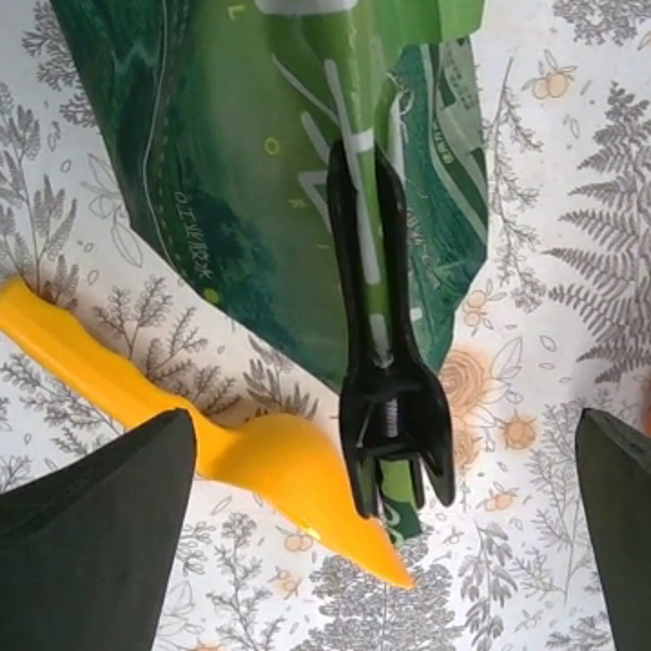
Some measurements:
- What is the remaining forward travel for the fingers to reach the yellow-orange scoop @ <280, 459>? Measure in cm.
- Approx. 7.5 cm.
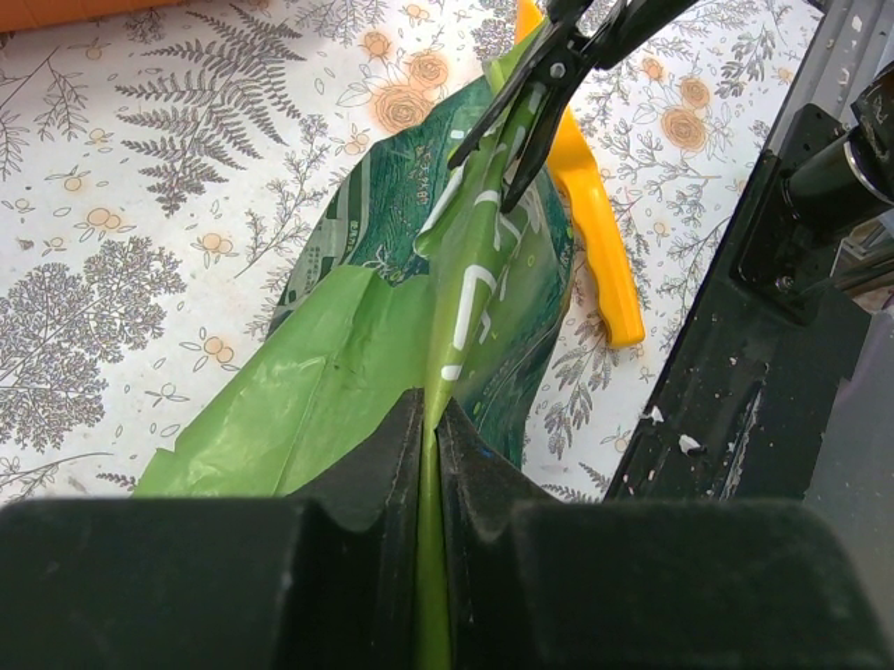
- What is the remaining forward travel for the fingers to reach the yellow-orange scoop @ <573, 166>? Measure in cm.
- Approx. 21.4 cm.
